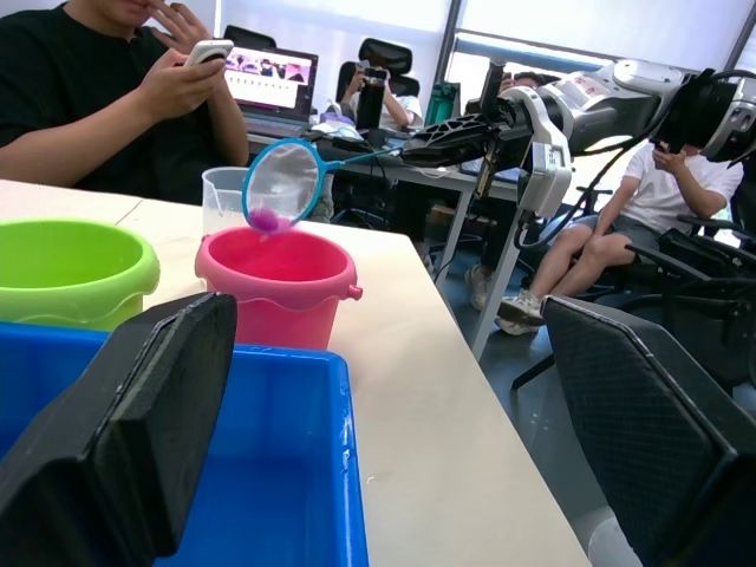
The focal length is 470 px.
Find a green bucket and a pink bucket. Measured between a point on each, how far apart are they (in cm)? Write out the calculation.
Green bucket: pixel (72, 272), depth: about 35.1 cm
Pink bucket: pixel (285, 304), depth: about 32.3 cm
Difference across the image: about 16.7 cm
Depth difference = 35.1 - 32.3 = 2.8 cm
Distance = sqrt(difference across the image^2 + depth difference^2) = sqrt(16.7^2 + 2.8^2) = 16.9 cm
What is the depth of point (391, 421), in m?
0.35
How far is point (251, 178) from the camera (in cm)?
37.2
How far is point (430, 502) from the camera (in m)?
0.29
